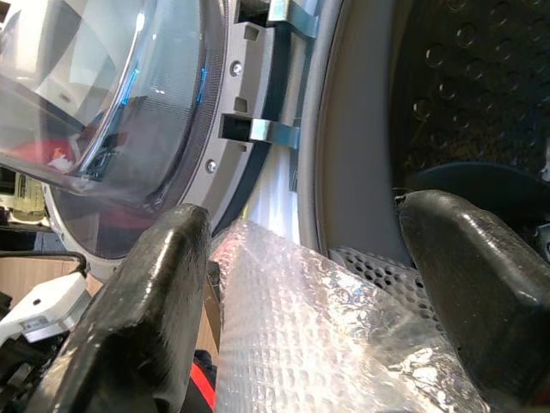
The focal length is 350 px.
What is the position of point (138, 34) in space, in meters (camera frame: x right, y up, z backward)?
(-0.107, 0.131, -0.269)

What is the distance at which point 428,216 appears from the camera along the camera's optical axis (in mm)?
85

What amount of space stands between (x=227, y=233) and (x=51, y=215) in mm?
334

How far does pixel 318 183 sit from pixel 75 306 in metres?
0.20

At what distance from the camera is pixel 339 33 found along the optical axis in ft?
0.76

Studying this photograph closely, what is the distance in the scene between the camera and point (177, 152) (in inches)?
11.29

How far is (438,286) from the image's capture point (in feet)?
0.27

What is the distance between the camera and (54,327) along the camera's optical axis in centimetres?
24.6

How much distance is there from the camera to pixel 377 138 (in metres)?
0.25

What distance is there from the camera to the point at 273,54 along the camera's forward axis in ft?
0.81

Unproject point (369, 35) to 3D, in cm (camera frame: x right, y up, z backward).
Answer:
(6.6, 11.8, -24.5)

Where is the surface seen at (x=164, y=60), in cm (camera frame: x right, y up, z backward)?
(-8.8, 11.2, -27.3)

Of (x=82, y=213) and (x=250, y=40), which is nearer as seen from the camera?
(x=250, y=40)

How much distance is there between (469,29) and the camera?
1.336 feet

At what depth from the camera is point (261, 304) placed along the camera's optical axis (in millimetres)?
213

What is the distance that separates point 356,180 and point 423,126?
9.29 inches

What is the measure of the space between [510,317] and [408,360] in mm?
77

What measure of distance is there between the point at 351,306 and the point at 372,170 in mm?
123

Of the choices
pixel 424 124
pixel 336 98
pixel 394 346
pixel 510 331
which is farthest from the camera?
pixel 424 124

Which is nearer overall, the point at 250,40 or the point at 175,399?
the point at 175,399

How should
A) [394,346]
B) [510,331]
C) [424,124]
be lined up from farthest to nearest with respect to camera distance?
1. [424,124]
2. [394,346]
3. [510,331]

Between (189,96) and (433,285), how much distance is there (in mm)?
243
